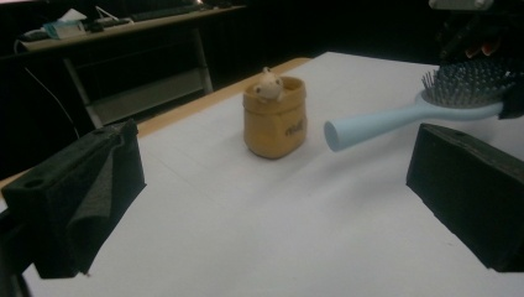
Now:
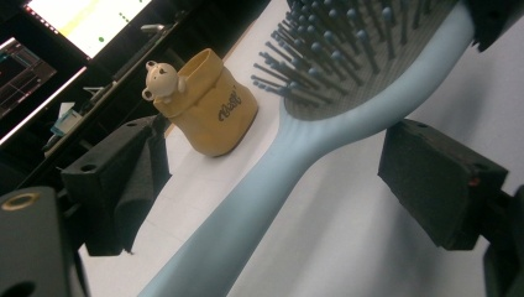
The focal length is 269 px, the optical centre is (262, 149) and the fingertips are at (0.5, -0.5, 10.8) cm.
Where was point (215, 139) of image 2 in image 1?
[273, 145]
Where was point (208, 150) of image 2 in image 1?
[260, 149]
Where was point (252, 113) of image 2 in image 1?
[301, 140]
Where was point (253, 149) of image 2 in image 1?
[298, 167]
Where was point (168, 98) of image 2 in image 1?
[265, 100]
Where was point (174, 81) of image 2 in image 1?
[278, 91]
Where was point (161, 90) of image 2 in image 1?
[267, 93]
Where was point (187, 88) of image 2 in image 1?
[282, 101]
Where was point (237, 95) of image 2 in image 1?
[302, 123]
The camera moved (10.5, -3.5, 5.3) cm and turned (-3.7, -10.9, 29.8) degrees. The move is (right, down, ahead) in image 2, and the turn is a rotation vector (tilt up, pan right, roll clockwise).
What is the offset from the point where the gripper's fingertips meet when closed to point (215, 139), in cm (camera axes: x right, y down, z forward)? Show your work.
In image 1: (273, 145)
Lens distortion: small
With the camera's turn undone = (273, 145) rotated by (3.7, 10.9, -29.8) degrees = (315, 110)
Disparity in x = 315 − 215 = 100 px
Pixels from centre = 315 − 262 = 53 px
Depth = (focal length × move right − pixels from centre × move ahead) ÷ disparity = (269 × 10.5 − 53 × 5.3) ÷ 100 = (2824.5 − 280.9) ÷ 100 = 2543.6 ÷ 100 = 25.4 cm
Right of the camera = (x − centre x) × depth ÷ focal length = (215 − 262) × 25.4 ÷ 269 = -4.4 cm
Down from the camera = (y − centre y) × depth ÷ focal length = (139 − 149) × 25.4 ÷ 269 = -0.9 cm
From the fingertips = (right, down, depth) − fingertips = (-4.4, -0.9, 25.4) − (0.5, -0.5, 10.8) = (-4.9, -0.4, 14.6) cm
Is that point where the fingertips would close? no
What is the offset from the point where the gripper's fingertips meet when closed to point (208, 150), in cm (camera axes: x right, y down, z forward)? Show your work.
In image 1: (260, 149)
Lens distortion: small
With the camera's turn undone = (260, 149) rotated by (3.7, 10.9, -29.8) degrees = (305, 120)
Disparity in x = 305 − 208 = 97 px
Pixels from centre = 305 − 262 = 43 px
Depth = (focal length × move right − pixels from centre × move ahead) ÷ disparity = (269 × 10.5 − 43 × 5.3) ÷ 97 = (2824.5 − 227.9) ÷ 97 = 2596.6 ÷ 97 = 26.8 cm
Right of the camera = (x − centre x) × depth ÷ focal length = (208 − 262) × 26.8 ÷ 269 = -5.4 cm
Down from the camera = (y − centre y) × depth ÷ focal length = (150 − 149) × 26.8 ÷ 269 = 0.1 cm
From the fingertips = (right, down, depth) − fingertips = (-5.4, 0.1, 26.8) − (0.5, -0.5, 10.8) = (-5.9, 0.6, 16.0) cm
Is that point where the fingertips would close? no
